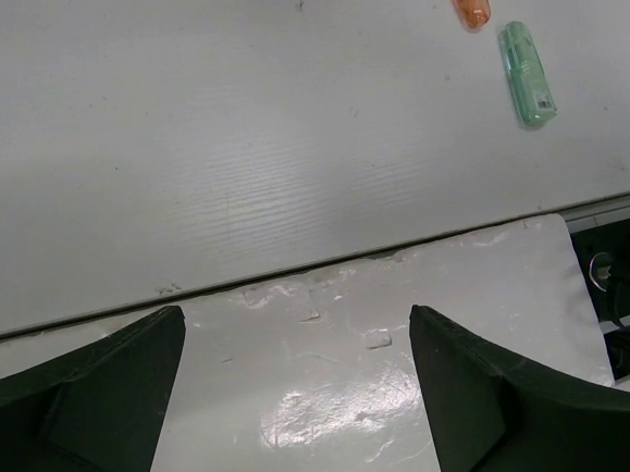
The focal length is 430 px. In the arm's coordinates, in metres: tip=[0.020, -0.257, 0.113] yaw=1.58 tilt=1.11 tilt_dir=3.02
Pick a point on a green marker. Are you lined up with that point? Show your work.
Green marker: at (535, 106)
Where the gripper would land if lowered straight down: (254, 330)
Gap right in the image ~ 0.210 m
Gap up in the image ~ 0.169 m
Image right, in the arm's axes = (cos(yaw), sin(yaw)) = (cos(1.58), sin(1.58)) = (-0.009, 1.000)
Image up, in the arm's axes = (-sin(yaw), cos(yaw)) = (-1.000, -0.009)
Move = gap right * image right + gap up * image up = 0.210 * (-0.009, 1.000) + 0.169 * (-1.000, -0.009) = (-0.171, 0.208) m
Target = tip + move = (0.020, -0.257) + (-0.171, 0.208) = (-0.151, -0.049) m
Length of the move = sqrt((-0.171)**2 + 0.208**2) = 0.269 m
Lined up (within 0.02 m)? 0.269 >= 0.02, so no
